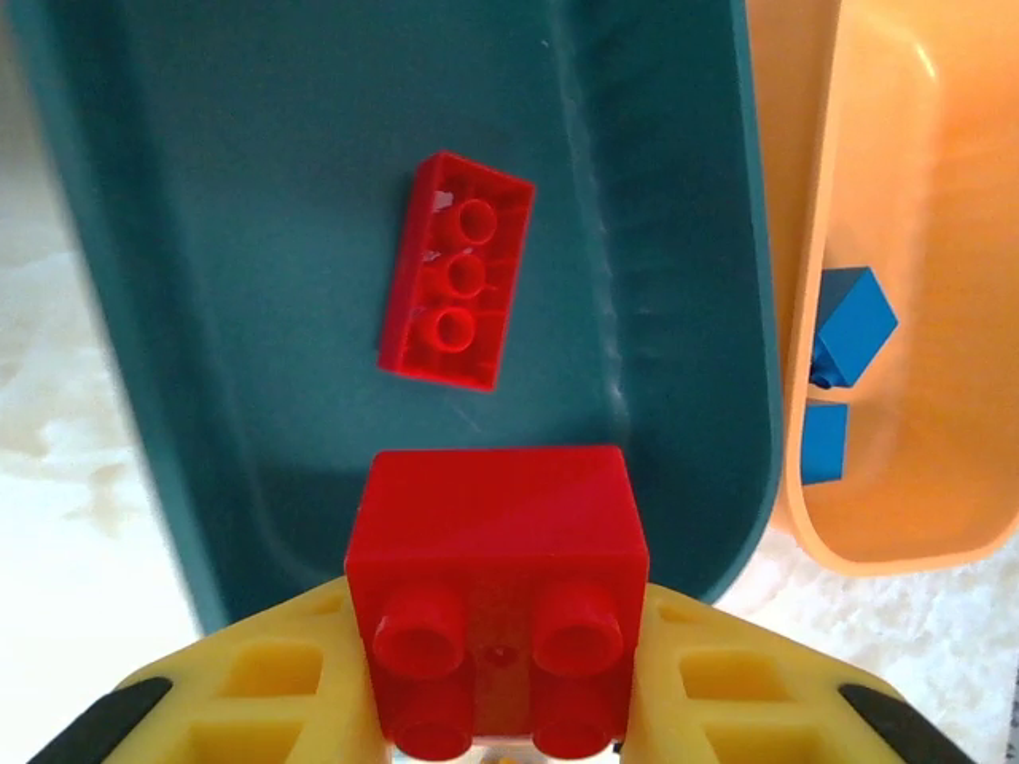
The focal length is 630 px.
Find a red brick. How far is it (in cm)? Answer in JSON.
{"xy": [497, 541], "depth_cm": 6.6}
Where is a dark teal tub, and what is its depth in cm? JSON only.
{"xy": [239, 239], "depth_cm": 17.5}
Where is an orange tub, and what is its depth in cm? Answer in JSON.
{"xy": [940, 239], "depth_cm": 29.9}
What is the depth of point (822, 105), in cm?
18.7
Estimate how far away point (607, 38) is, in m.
0.199
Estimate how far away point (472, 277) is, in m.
0.182
